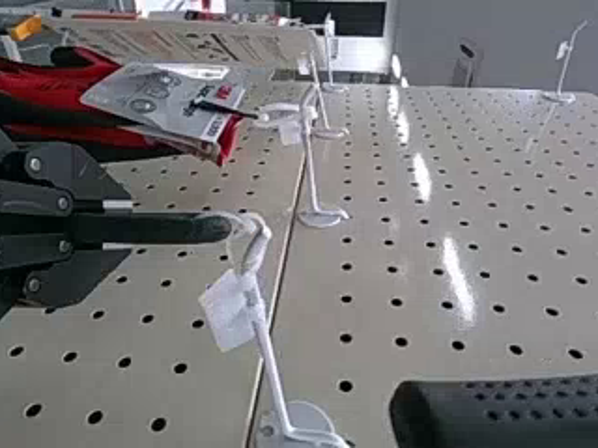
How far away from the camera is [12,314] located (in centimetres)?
22.6

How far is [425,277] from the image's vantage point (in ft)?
0.838

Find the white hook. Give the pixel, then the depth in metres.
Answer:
(270, 359), 0.148 metres

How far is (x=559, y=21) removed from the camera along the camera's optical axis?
3.089 m

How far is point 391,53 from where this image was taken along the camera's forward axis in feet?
16.864

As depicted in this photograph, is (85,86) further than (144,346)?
Yes

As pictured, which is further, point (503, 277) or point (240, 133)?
point (240, 133)

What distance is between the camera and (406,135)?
0.452 metres

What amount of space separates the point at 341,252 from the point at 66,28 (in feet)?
1.177

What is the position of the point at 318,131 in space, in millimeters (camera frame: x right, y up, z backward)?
(22, 104, -455)

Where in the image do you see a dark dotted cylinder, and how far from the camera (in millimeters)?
(546,411), 80 millimeters

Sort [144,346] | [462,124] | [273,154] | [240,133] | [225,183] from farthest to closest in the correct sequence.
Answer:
[462,124]
[240,133]
[273,154]
[225,183]
[144,346]

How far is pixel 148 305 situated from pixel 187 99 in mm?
136

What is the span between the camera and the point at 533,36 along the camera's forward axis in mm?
3323

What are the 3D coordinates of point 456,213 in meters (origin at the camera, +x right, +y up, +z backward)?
(0.122, 0.008, -0.316)

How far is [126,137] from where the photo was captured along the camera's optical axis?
25.6 centimetres

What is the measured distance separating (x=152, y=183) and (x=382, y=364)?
251 mm

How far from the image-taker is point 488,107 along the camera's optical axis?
1.764 ft

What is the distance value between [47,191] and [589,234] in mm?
335
